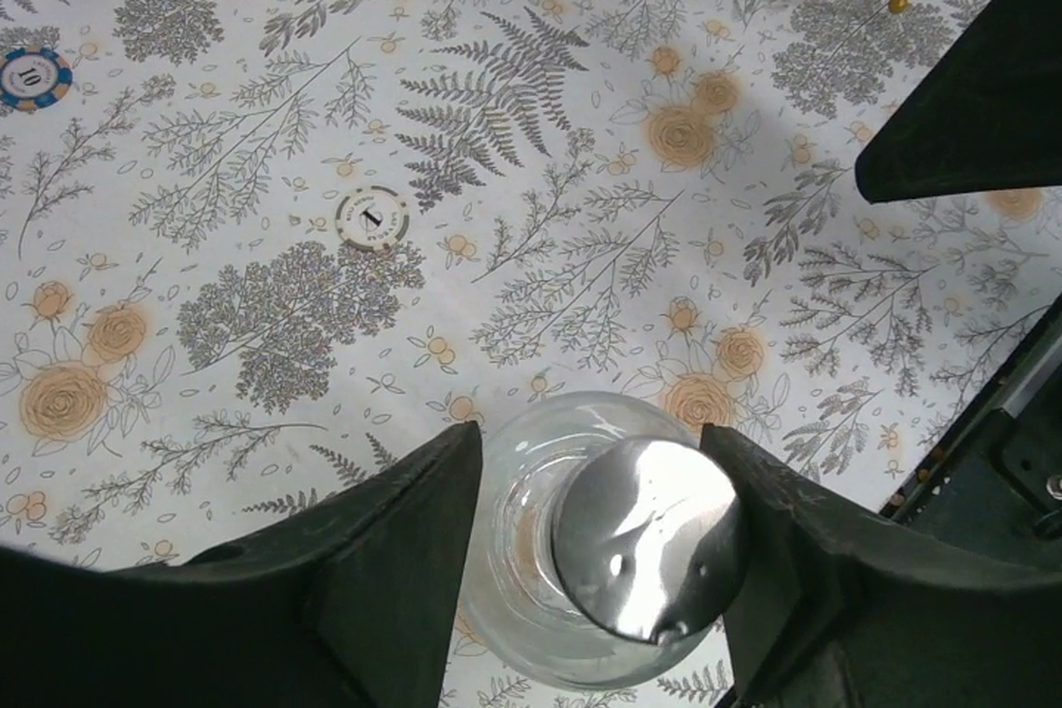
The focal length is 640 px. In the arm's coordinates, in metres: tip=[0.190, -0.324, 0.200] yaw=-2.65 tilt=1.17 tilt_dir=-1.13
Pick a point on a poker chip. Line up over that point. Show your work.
Poker chip: pixel (30, 77)
Spot straight below the gripper: (548, 503)
Gap right in the picture: about -0.302 m
Gap up in the picture: about 0.233 m
Picture right, in the arm's axes = (cos(yaw), sin(yaw)) = (cos(-2.65), sin(-2.65)) = (-0.882, -0.472)
Picture up, in the arm's axes = (-sin(yaw), cos(yaw)) = (0.472, -0.882)
Move = gap right * picture right + gap up * picture up = -0.302 * (-0.882, -0.472) + 0.233 * (0.472, -0.882) = (0.376, -0.063) m
New position = tip + move = (0.190, -0.324) + (0.376, -0.063) = (0.566, -0.387) m
Distance to move = sqrt(0.376^2 + (-0.063)^2) = 0.381 m
Already lined up (within 0.02 m)? 0.381 >= 0.02, so no
